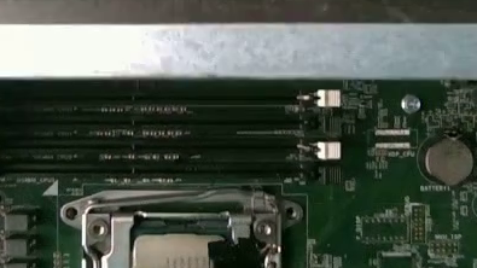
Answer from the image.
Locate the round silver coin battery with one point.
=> x=446, y=159
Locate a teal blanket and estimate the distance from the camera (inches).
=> This photo doesn't show any teal blanket.
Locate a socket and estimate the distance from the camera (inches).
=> x=170, y=233, 7.8 inches
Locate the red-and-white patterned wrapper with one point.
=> This image doesn't seem to have a red-and-white patterned wrapper in it.
